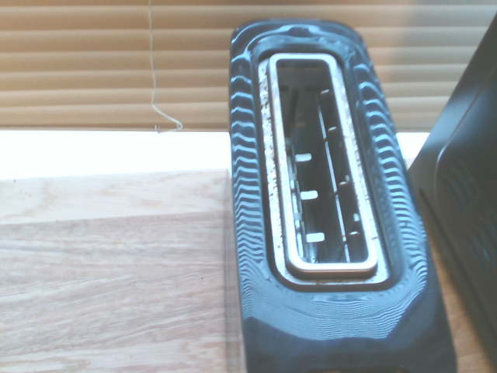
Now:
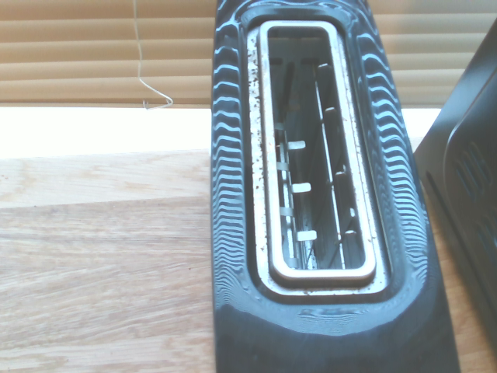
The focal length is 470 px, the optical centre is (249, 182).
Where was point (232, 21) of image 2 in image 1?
[245, 54]
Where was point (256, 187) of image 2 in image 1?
[271, 194]
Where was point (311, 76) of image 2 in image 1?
[314, 101]
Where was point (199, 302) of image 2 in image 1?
[212, 309]
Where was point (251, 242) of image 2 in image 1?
[269, 239]
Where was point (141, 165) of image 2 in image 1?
[155, 183]
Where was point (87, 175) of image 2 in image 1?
[105, 192]
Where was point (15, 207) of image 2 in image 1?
[38, 222]
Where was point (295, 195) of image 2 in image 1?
[303, 202]
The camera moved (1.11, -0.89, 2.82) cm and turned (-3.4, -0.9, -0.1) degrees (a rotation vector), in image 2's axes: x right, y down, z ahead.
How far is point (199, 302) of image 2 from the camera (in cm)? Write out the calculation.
In image 1: (212, 309)
Lens distortion: small
Without the rotation = (212, 309) rotated by (3.4, 0.9, 0.1) degrees = (220, 279)
Parallax in y = 279 − 302 = -23 px
Pixels from centre = 279 − 182 = 97 px
Depth = (focal length × move down − pixels from centre × move ahead) ÷ parallax = (470 × (-0.89) − 97 × 2.82) ÷ (-23) = (-418.3 − 273.54) ÷ (-23) = -691.84 ÷ (-23) = 30.1 cm
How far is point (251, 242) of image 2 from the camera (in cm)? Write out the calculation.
In image 1: (269, 239)
Lens distortion: small
Without the rotation = (269, 239) rotated by (3.4, 0.9, 0.1) degrees = (276, 211)
Parallax in y = 211 − 242 = -31 px
Pixels from centre = 211 − 182 = 29 px
Depth = (focal length × move down − pixels from centre × move ahead) ÷ parallax = (470 × (-0.89) − 29 × 2.82) ÷ (-31) = (-418.3 − 81.78) ÷ (-31) = -500.08 ÷ (-31) = 16.1 cm
